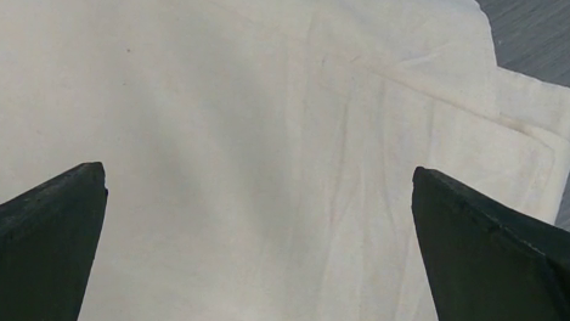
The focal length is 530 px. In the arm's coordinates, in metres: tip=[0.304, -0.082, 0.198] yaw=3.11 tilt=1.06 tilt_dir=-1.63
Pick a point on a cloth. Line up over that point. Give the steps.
Cloth: pixel (82, 27)
Spot straight below the gripper: (248, 190)
Offset right in the image: about -0.082 m
Offset up in the image: about 0.078 m
Image right, in the arm's axes = (cos(yaw), sin(yaw)) = (cos(3.11), sin(3.11)) = (-1.000, 0.032)
Image up, in the arm's axes = (-sin(yaw), cos(yaw)) = (-0.032, -1.000)
Move = offset right * image right + offset up * image up = -0.082 * (-1.000, 0.032) + 0.078 * (-0.032, -1.000) = (0.080, -0.081) m
Target = tip + move = (0.304, -0.082) + (0.080, -0.081) = (0.384, -0.163) m
Distance to move = sqrt(0.080^2 + (-0.081)^2) = 0.114 m
Already lined up (within 0.02 m)? 0.114 >= 0.02, so no
